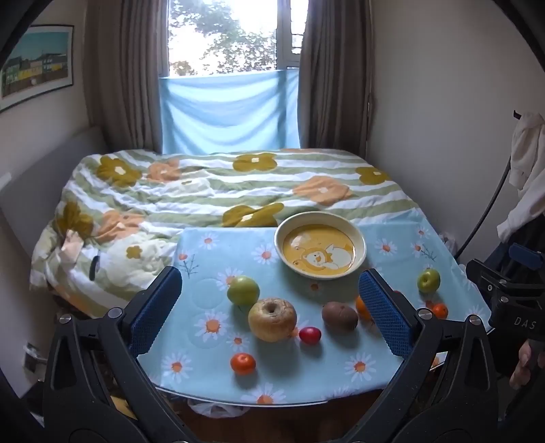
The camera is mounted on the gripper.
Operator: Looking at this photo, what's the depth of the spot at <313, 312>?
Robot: approx. 333 millimeters
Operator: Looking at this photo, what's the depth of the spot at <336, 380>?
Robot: approx. 224 millimeters
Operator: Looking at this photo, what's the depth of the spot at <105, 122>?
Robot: approx. 1144 millimeters
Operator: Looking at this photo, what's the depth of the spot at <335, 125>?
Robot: approx. 1508 millimeters
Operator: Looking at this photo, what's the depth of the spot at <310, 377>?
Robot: approx. 233 millimeters
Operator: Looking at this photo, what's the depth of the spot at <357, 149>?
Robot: approx. 1584 millimeters
